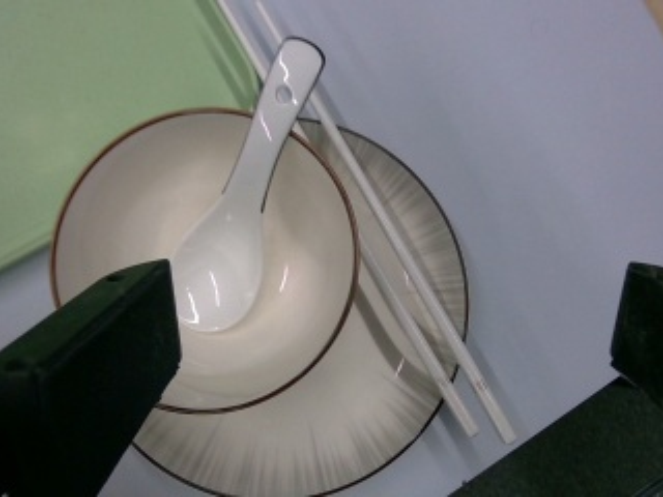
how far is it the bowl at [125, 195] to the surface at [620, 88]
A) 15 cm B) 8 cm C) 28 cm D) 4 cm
C
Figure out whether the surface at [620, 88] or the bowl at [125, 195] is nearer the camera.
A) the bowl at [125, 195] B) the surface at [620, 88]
A
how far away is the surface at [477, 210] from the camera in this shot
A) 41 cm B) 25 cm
B
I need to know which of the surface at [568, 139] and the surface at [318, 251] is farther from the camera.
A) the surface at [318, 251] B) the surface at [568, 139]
B
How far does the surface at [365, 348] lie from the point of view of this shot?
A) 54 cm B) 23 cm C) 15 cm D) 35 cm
B
